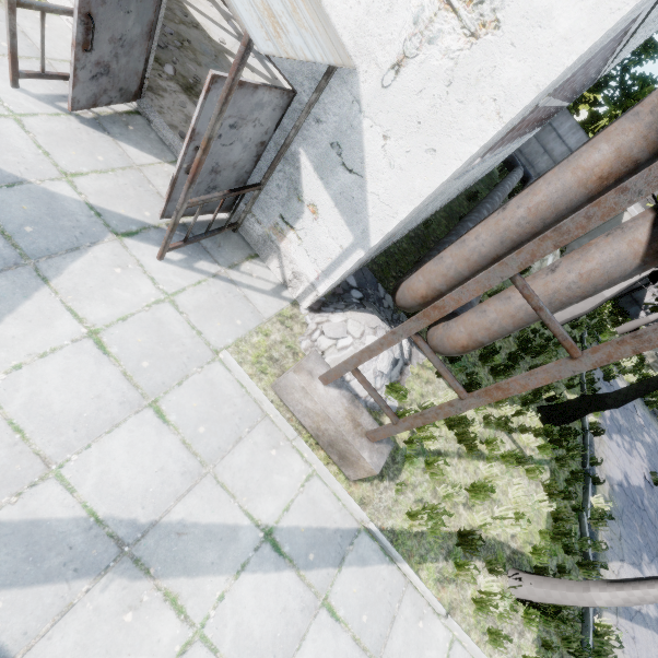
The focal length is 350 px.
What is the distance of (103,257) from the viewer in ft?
14.2

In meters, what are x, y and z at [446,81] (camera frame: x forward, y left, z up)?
(3.47, -1.16, 2.44)

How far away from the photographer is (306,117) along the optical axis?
4296 mm

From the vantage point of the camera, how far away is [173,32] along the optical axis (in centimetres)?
715

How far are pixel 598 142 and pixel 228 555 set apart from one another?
18.5ft

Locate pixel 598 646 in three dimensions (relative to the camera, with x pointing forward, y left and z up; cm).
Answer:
(630, -490, -577)

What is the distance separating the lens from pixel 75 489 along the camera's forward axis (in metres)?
3.21

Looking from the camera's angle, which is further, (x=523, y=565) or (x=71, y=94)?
(x=523, y=565)

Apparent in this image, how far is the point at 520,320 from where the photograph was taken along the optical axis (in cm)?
459

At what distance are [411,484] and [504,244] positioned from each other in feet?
12.6

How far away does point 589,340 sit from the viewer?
46.7 ft

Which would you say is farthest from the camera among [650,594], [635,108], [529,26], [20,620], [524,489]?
[524,489]

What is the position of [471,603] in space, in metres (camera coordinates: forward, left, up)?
(5.20, -2.13, -4.11)

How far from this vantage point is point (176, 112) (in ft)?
20.2

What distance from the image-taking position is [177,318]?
454cm

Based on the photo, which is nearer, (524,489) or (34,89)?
(34,89)

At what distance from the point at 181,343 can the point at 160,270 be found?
3.58 ft

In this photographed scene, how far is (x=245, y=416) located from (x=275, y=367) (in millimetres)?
882

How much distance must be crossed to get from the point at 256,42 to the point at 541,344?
37.9ft

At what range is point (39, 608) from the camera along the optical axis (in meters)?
2.76

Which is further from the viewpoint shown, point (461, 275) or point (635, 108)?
point (461, 275)

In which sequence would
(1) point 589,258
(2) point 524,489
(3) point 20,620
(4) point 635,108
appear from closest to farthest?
1. (3) point 20,620
2. (4) point 635,108
3. (1) point 589,258
4. (2) point 524,489

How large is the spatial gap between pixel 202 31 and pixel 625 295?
25.8m
